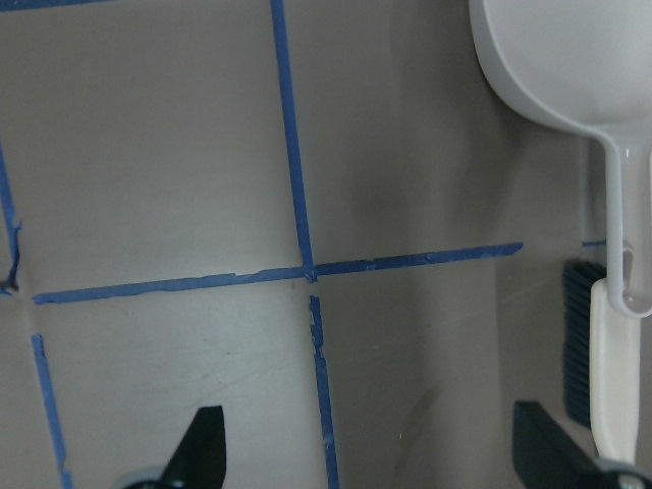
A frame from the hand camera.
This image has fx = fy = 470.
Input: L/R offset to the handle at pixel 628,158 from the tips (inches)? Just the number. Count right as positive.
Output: 7.7
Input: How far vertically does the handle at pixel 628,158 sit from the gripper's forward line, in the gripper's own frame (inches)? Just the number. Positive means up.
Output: 3.9
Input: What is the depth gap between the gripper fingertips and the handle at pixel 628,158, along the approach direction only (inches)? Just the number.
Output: 7.2
